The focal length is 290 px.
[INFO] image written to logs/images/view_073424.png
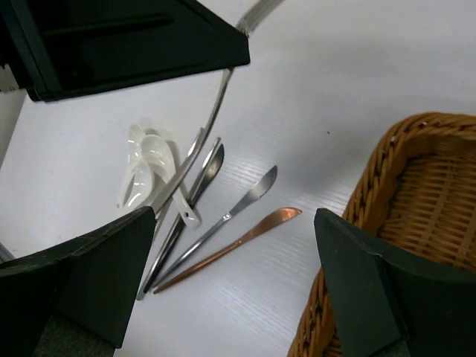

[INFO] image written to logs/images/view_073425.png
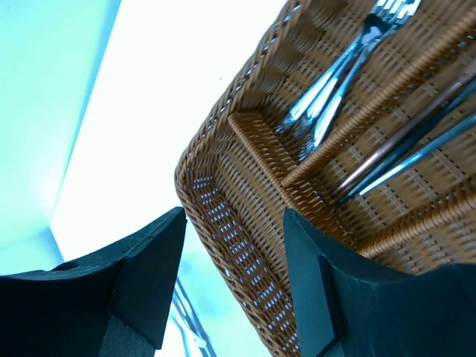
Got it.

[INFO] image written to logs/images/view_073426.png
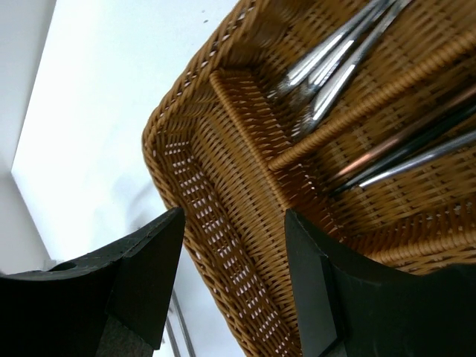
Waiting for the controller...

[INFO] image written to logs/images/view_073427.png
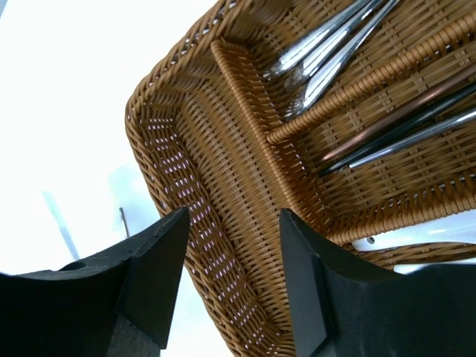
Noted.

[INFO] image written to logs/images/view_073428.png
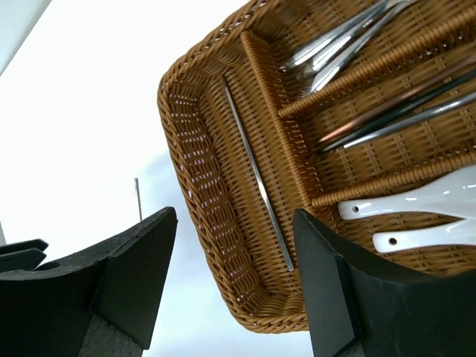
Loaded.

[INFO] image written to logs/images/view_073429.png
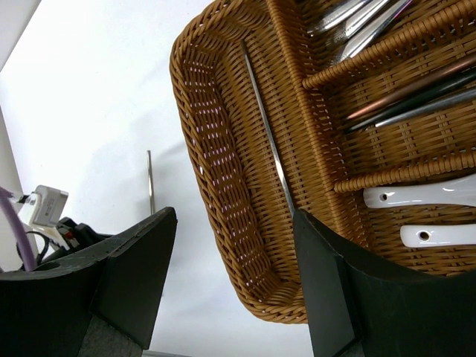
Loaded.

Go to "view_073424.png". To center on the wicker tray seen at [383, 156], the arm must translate right.
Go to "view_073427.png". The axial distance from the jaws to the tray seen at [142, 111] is 14.1 centimetres.
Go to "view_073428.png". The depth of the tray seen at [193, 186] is 31.6 centimetres.
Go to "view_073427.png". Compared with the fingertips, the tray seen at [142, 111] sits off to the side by 9.1 centimetres left.
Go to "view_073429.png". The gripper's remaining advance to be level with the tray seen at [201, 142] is 13.6 centimetres.
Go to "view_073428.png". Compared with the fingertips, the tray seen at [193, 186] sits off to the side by 5.0 centimetres left.
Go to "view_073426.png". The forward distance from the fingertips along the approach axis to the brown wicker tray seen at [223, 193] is 10.7 centimetres.
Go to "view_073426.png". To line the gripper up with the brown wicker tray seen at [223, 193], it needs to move 1.7 centimetres left.
